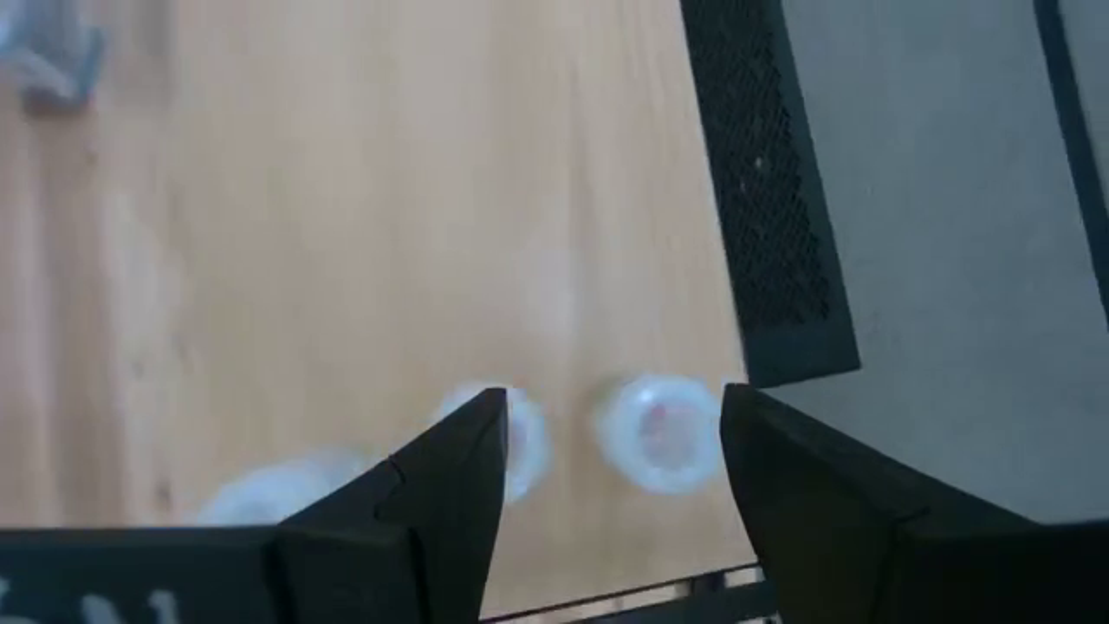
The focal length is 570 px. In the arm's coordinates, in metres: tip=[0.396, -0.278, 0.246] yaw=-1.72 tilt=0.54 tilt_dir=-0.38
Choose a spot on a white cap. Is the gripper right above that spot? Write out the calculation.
White cap: at (661, 413)
Spot straight below the gripper: (549, 410)
Offset right in the image ≈ 0.043 m
Offset up in the image ≈ -0.001 m
Image right, in the arm's axes = (cos(yaw), sin(yaw)) = (cos(-1.72), sin(-1.72)) = (-0.149, -0.989)
Image up, in the arm's axes = (-sin(yaw), cos(yaw)) = (0.989, -0.149)
Move = offset right × image right + offset up × image up = 0.043 × (-0.149, -0.989) + (-0.001) × (0.989, -0.149) = (-0.007, -0.042) m
Goal = tip + move = (0.396, -0.278) + (-0.007, -0.042) = (0.389, -0.320) m
Length of the move = √((-0.007)² + (-0.042)²) = 0.043 m
Lined up (within 0.02 m)? 0.043 ≥ 0.02, so no
